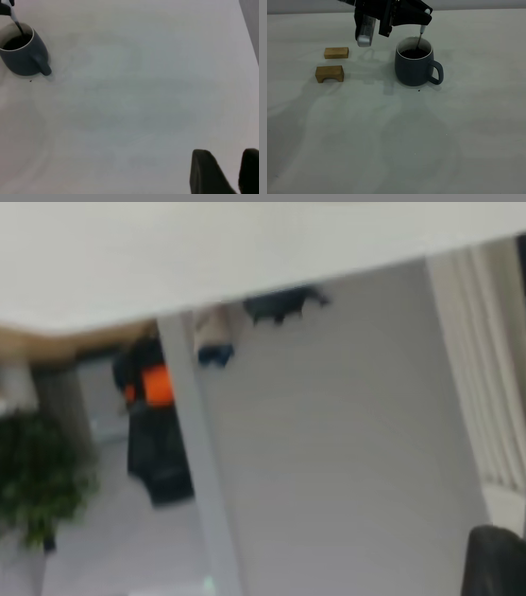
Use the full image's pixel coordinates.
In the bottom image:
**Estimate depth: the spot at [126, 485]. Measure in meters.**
5.979 meters

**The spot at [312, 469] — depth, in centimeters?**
165.6 centimeters

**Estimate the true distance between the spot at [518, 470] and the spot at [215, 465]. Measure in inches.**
31.9 inches

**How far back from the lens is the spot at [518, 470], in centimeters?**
115.4 centimeters

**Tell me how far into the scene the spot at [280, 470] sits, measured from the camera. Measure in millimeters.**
1676 millimeters

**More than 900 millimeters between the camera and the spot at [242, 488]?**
yes

